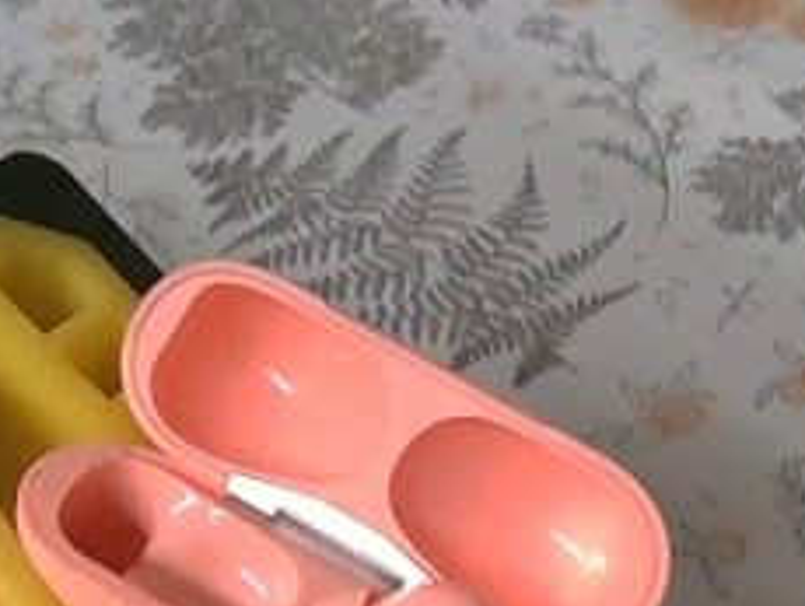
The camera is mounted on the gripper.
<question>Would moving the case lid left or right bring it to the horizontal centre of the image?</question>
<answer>right</answer>
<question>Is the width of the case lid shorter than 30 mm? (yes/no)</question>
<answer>yes</answer>
